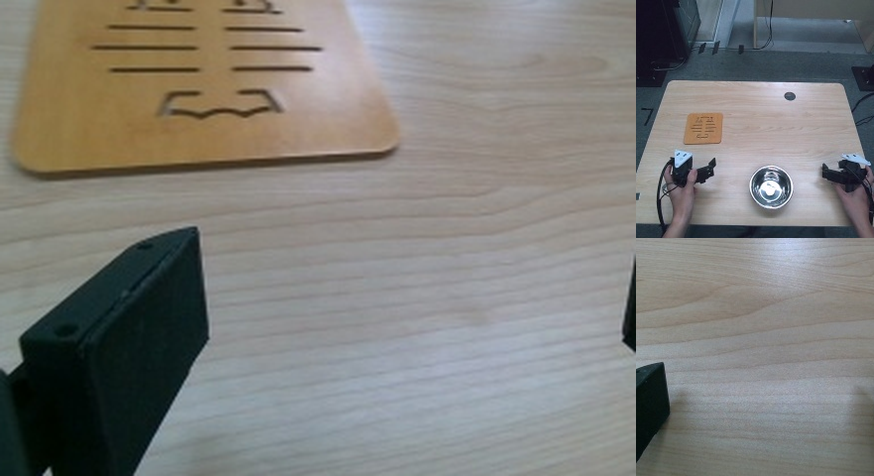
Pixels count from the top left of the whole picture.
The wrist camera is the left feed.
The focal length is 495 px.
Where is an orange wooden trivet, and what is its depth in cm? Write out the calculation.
Pixel: (199, 64)
Endpoints: (25, 68), (364, 48)
Apparent size = √((364 − 25)² + (68 − 48)²) = 340 px
Real size ≈ 14.0 cm
Depth = focal length × real size / apparent size = 495 × 14.0 / 340 = 20.4 cm
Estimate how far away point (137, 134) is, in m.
0.177
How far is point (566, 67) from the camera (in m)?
0.272
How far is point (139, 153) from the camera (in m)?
0.172
